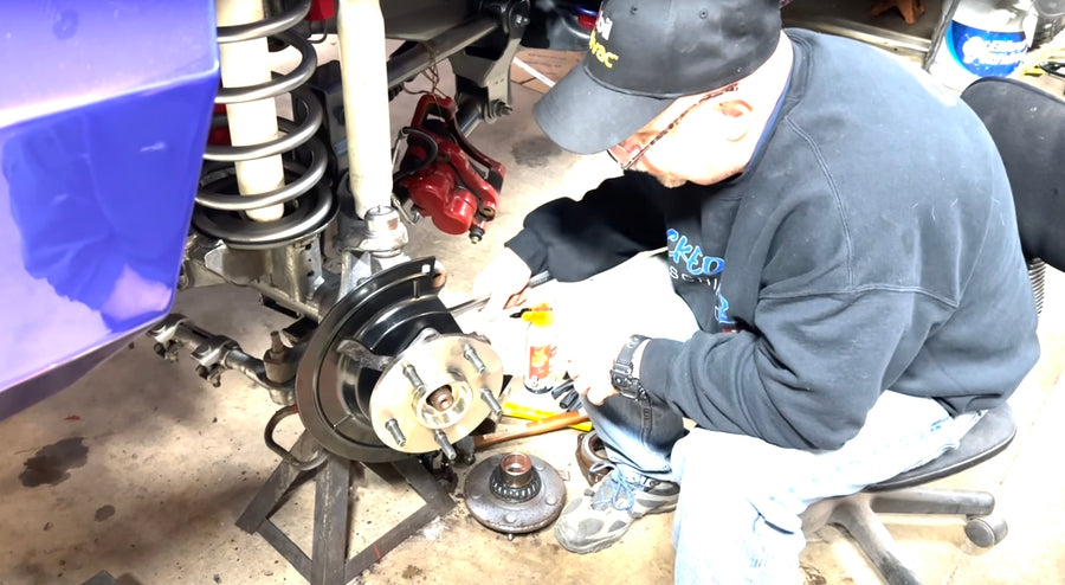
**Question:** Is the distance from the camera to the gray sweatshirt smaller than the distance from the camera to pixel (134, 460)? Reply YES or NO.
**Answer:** YES.

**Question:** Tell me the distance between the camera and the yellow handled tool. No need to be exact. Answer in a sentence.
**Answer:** That's 256 cm.

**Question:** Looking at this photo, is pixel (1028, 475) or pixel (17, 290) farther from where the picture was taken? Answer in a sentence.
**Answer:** That would be pixel (1028, 475).

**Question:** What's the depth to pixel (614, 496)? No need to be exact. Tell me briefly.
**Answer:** 233 cm or so.

